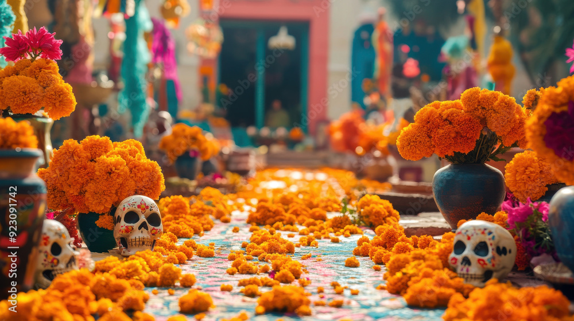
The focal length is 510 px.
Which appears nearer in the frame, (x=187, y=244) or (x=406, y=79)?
(x=187, y=244)

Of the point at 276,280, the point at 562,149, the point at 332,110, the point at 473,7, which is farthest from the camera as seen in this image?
the point at 332,110

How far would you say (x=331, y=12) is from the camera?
18.0 metres

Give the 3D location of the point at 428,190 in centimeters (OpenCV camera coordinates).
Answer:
(191, 40, 692)

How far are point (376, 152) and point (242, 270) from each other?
22.6 feet

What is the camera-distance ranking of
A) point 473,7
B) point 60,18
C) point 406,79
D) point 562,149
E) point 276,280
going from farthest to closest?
1. point 406,79
2. point 473,7
3. point 60,18
4. point 276,280
5. point 562,149

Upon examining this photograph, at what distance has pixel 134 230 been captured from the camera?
3500mm

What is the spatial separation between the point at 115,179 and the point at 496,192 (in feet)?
8.95

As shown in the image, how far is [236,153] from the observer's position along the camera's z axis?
10852 mm

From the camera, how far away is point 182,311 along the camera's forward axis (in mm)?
2549

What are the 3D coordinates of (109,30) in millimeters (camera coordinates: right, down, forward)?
(-5178, -3819, 15000)

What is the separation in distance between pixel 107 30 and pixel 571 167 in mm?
16655

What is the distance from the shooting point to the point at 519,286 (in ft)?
9.36

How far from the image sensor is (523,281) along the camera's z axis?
2.96m

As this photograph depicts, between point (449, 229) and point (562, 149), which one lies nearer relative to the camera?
point (562, 149)

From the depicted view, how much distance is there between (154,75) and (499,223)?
29.1 ft

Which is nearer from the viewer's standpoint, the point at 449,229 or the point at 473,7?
the point at 449,229

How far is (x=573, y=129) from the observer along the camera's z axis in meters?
2.42

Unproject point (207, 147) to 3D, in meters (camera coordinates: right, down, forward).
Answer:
(-1.21, -0.20, 7.83)

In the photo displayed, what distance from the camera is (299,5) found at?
17797 millimetres

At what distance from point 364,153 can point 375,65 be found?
6.61m

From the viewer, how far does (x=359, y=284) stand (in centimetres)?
310

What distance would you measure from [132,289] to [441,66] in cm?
1328
